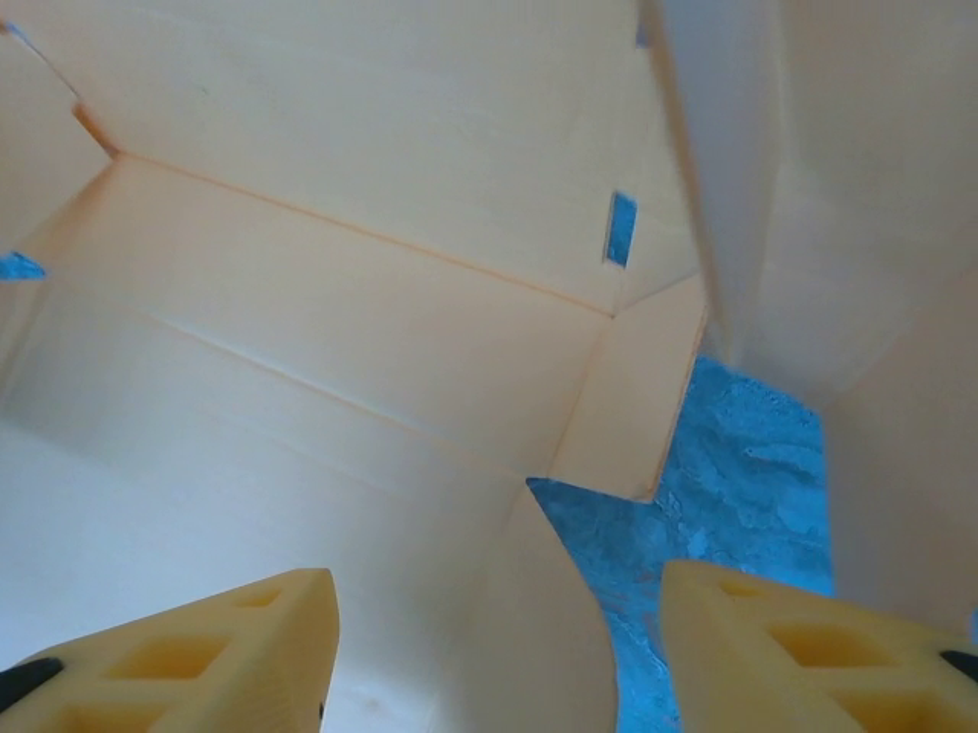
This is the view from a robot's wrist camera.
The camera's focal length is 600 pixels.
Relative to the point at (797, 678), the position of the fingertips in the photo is higher.
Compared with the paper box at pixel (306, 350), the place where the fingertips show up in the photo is lower.
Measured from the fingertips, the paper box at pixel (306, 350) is 8 cm away.
